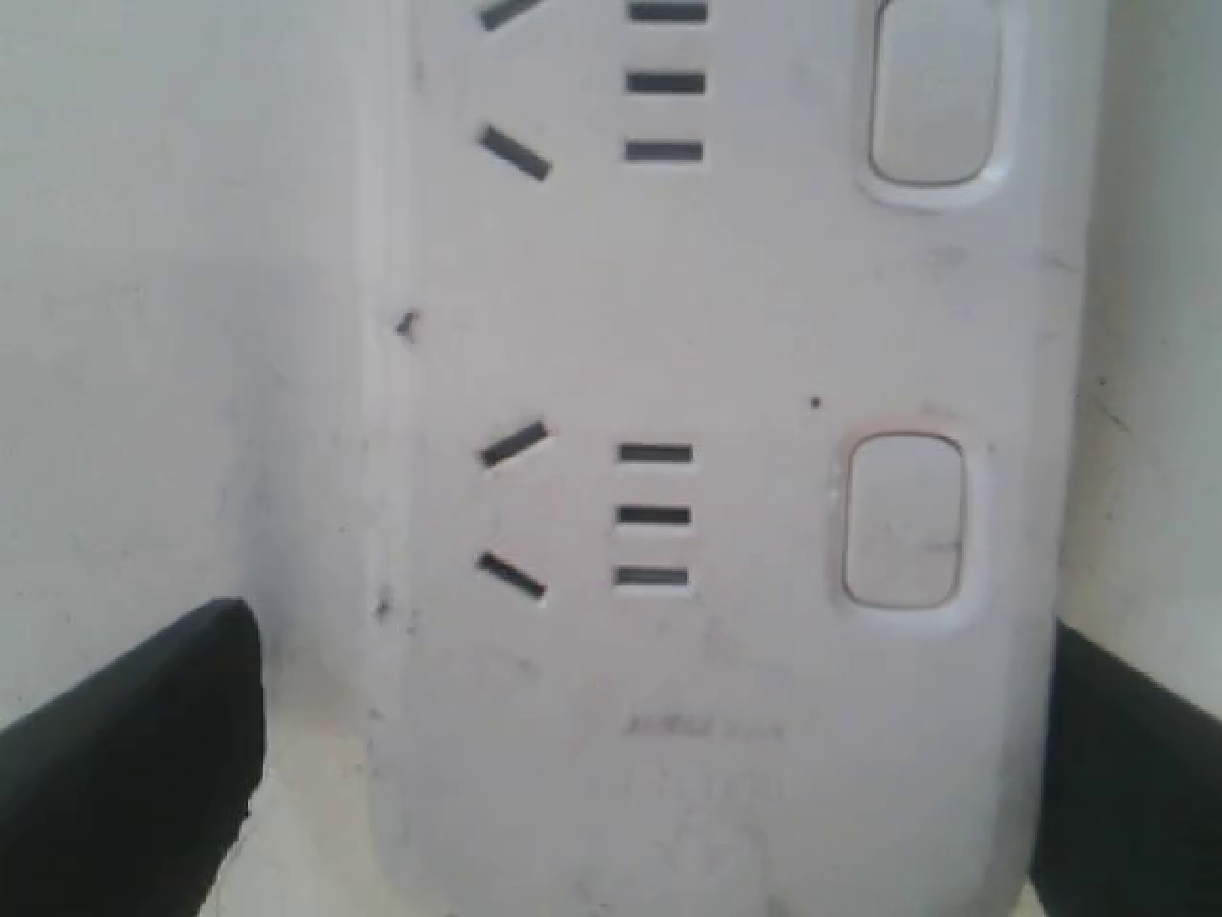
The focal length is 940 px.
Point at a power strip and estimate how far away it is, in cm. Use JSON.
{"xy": [722, 268], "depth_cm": 8.7}
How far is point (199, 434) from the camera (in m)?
0.118
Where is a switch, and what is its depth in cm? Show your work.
Position in the image: (905, 476)
Edge pixels: (901, 608), (910, 435)
Apparent span = √((910 - 901)² + (608 - 435)²) = 173 px
Actual span ≈ 1.7 cm
Depth = focal length · actual span / apparent span = 940 · 1.7 / 173 = 9.2 cm
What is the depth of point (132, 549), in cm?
12.1
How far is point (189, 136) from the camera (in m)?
0.113
